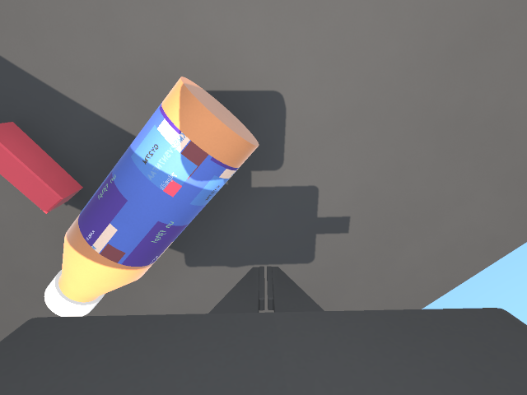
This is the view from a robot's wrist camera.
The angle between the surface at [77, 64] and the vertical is 90 degrees.
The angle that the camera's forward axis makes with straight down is 21 degrees.
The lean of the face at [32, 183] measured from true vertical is 90 degrees.
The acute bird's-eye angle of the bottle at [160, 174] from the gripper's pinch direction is 47 degrees.
